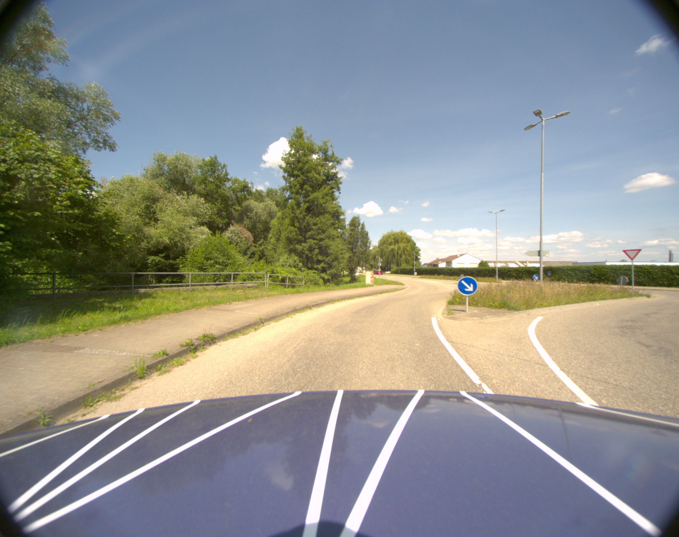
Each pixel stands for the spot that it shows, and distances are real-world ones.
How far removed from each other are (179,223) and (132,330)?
24.4 metres

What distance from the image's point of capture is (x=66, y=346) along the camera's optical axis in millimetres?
4606

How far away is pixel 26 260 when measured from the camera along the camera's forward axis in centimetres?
573

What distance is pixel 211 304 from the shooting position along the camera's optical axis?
30.0ft

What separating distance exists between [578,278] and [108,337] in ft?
152

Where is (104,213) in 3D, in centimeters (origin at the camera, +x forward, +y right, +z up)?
(801, -793, 193)

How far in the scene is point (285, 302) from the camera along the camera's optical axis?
10892mm

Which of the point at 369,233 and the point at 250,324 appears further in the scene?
the point at 369,233

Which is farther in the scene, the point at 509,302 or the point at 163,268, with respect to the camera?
the point at 163,268

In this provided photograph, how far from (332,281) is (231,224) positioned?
20171 mm

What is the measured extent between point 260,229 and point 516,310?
3764 centimetres

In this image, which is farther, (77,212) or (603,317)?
(603,317)

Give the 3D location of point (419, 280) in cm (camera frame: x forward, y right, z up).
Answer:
(4082, 1351, -152)

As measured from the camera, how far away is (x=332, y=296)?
1450cm

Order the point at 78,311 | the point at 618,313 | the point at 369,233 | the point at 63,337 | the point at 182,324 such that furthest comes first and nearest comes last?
the point at 369,233
the point at 618,313
the point at 78,311
the point at 182,324
the point at 63,337

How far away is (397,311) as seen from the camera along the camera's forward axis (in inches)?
375

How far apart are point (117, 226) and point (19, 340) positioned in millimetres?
4721

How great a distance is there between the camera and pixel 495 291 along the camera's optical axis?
10.8m

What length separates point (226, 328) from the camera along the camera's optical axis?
6279mm

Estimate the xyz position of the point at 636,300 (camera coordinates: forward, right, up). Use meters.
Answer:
(13.55, 16.81, -1.67)

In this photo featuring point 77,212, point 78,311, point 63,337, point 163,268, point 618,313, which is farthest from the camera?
point 163,268

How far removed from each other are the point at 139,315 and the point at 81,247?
354 cm

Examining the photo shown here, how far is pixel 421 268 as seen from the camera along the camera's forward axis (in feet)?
217
